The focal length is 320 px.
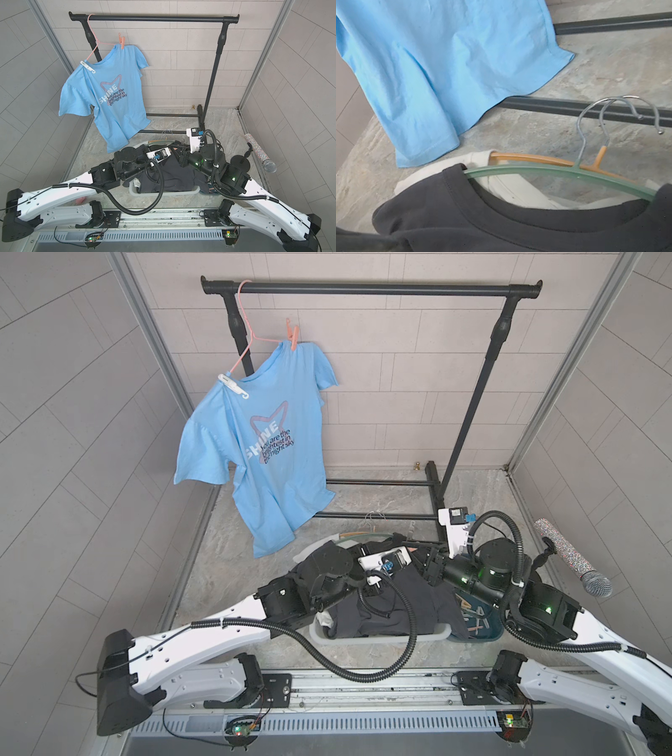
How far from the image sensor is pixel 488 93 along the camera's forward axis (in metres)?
0.589

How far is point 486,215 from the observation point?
0.345 meters

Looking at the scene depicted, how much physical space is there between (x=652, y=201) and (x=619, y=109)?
0.231 meters

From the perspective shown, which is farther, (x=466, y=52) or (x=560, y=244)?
(x=466, y=52)

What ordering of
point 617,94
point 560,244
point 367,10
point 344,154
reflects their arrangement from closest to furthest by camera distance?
1. point 560,244
2. point 367,10
3. point 617,94
4. point 344,154

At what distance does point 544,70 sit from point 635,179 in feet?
0.749

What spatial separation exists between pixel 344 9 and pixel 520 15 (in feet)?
0.981

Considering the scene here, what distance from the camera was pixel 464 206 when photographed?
358 mm

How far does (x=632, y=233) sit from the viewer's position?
29.7 cm

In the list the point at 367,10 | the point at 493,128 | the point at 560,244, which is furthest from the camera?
the point at 493,128

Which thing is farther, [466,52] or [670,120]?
[466,52]

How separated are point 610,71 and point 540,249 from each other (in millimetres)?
326

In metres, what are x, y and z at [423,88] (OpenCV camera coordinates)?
(-0.140, -0.060, 0.545)

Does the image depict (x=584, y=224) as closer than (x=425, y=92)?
Yes

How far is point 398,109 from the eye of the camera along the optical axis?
557 mm

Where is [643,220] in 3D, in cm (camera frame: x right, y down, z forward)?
(9.8, 6.7, 29.8)

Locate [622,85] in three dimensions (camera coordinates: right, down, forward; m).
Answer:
(0.155, -0.054, 0.537)

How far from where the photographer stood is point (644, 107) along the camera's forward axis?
0.503m

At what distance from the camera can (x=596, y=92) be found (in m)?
0.546

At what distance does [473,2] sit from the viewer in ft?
1.835

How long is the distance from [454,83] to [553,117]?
0.174m

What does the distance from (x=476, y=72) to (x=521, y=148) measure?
15.4cm

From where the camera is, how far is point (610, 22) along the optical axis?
0.615m
